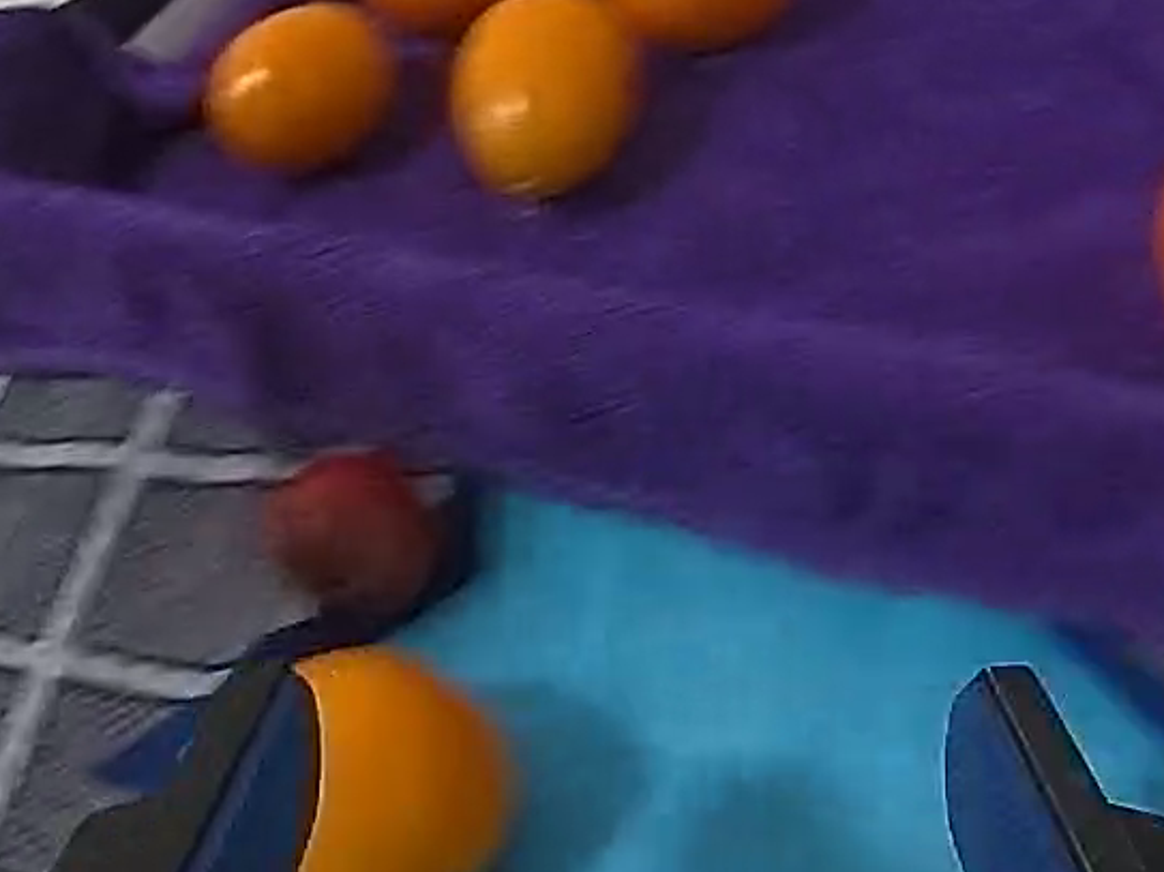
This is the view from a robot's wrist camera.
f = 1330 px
Prompt: Ignore everything else; how wide is the red fruit? Measure in mm.
Response: 21 mm.

Prompt: How far does the camera sit from the purple terry towel? Measure in mm.
Response: 253 mm.

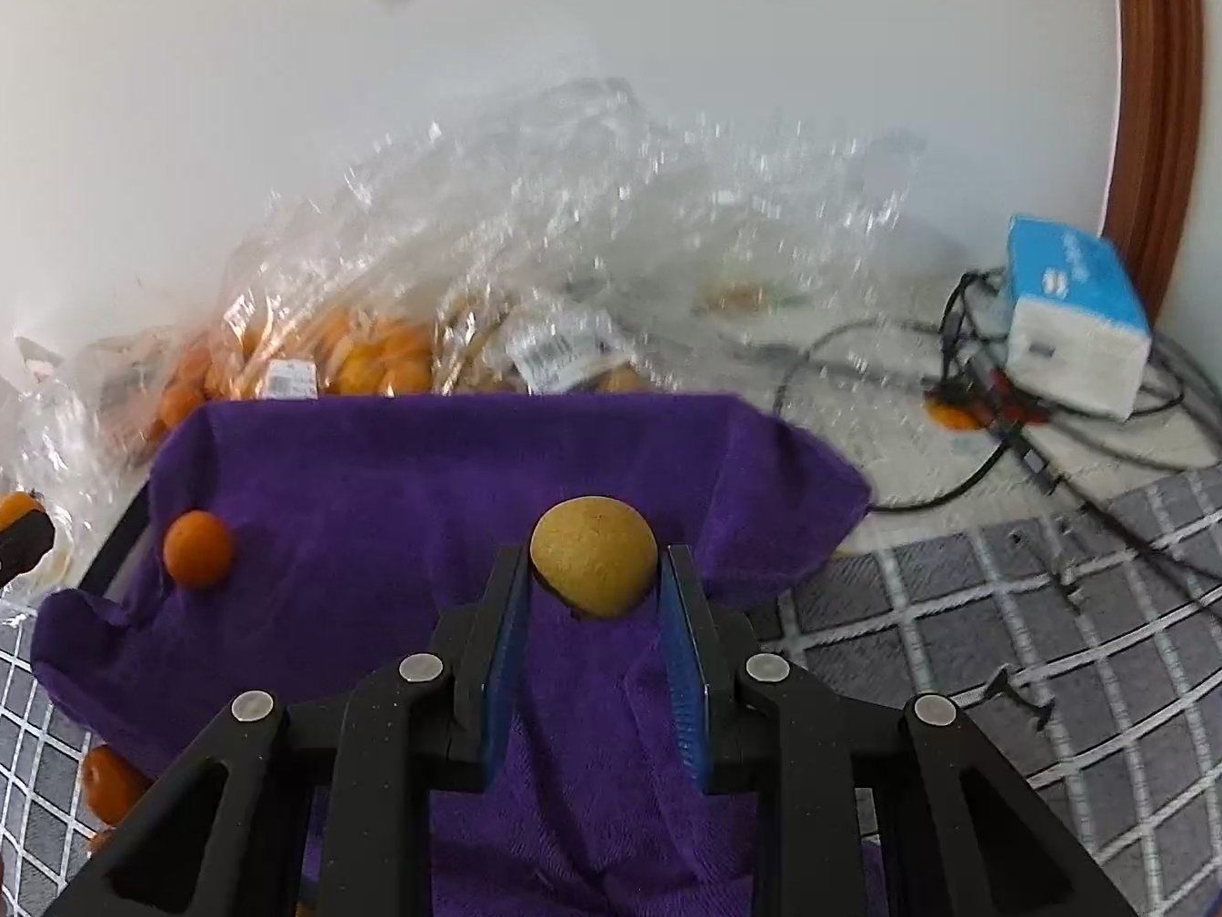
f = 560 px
Prompt: Ignore everything else; how wide is the kiwi located at (595, 553)? Measure in mm.
Response: 27 mm.

Prompt: How far does the camera sit from the white-blue box? Measure in mm.
Response: 216 mm.

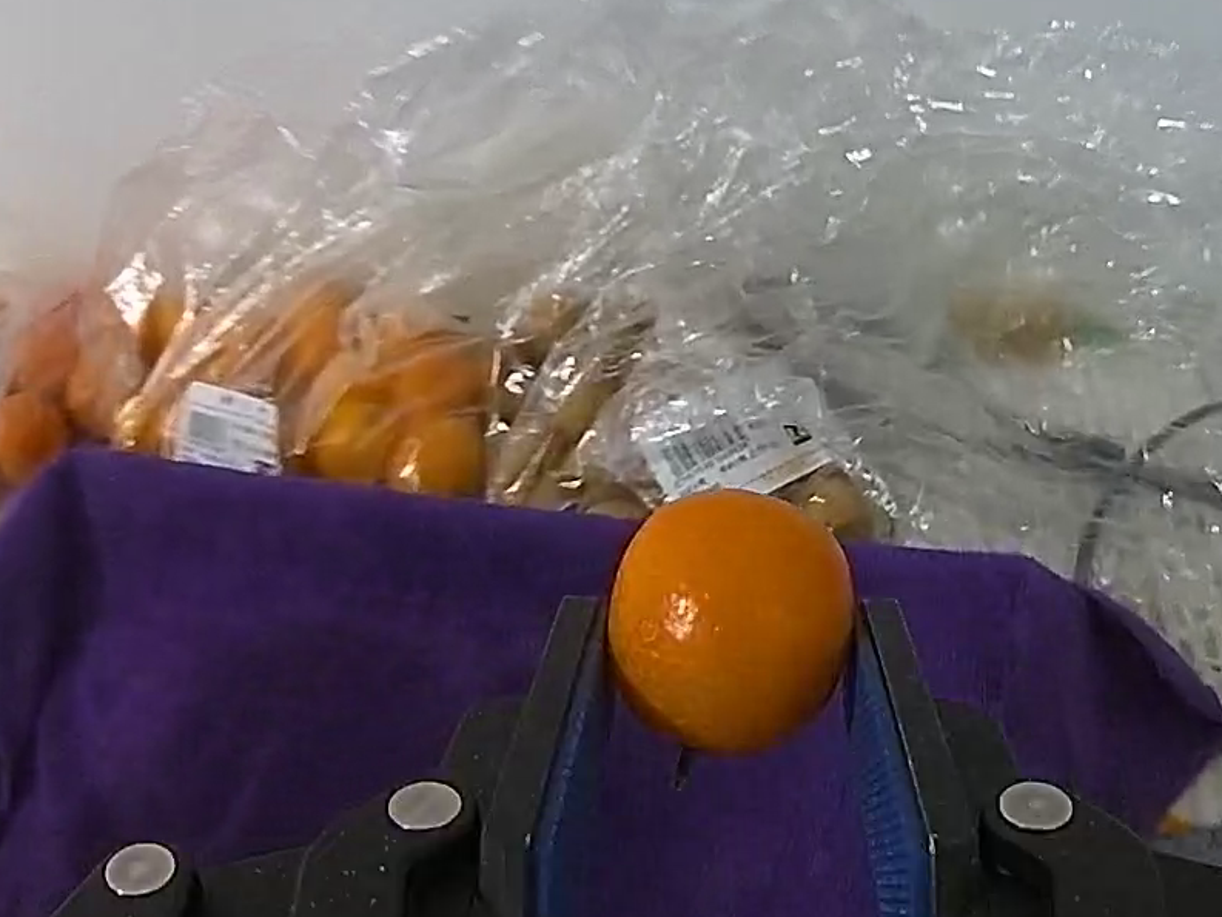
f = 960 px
Prompt: Ignore everything else; how wide is the smaller orange located at (731, 604)? Measure in mm.
Response: 28 mm.

Prompt: How far does the camera sit from the smaller orange located at (731, 604)? Measure in mm.
Response: 103 mm.

